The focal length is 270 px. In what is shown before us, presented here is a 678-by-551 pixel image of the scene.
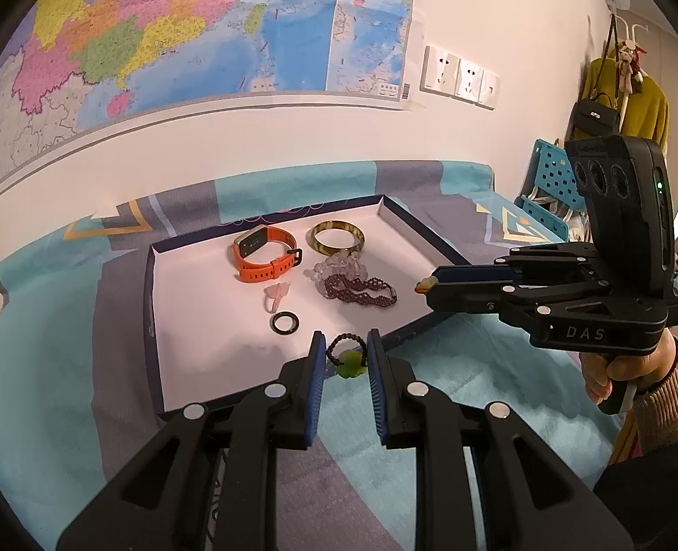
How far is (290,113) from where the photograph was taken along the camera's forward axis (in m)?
0.317

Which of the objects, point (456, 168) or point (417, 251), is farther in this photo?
point (456, 168)

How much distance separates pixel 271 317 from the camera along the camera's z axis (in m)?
0.219

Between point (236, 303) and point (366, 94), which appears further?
point (366, 94)

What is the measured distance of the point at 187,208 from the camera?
30.6 centimetres

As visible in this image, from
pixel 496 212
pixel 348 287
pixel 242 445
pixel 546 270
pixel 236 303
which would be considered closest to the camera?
pixel 242 445

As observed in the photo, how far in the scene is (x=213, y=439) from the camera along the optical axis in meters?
0.064

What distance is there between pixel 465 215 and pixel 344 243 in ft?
0.771

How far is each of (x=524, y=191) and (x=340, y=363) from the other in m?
0.983

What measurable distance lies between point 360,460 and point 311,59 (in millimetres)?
429

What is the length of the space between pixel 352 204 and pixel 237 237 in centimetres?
14.9

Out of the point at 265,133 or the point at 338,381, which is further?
the point at 265,133

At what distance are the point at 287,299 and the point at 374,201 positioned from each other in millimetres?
191

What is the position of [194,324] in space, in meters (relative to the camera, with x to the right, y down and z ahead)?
(-0.123, 0.042, 0.204)

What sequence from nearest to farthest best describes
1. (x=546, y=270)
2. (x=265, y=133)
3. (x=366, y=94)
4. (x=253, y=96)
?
(x=546, y=270)
(x=253, y=96)
(x=265, y=133)
(x=366, y=94)

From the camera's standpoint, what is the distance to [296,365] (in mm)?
99

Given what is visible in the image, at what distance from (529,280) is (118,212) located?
439mm

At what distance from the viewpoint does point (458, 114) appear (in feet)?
1.449

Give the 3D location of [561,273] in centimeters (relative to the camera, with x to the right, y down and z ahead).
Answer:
(15.3, -0.1, 13.9)

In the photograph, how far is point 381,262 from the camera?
292 mm

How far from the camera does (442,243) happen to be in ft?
0.941

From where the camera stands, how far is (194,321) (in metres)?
0.207

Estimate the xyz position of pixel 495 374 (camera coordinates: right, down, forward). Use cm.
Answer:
(13.7, 8.7, 19.7)
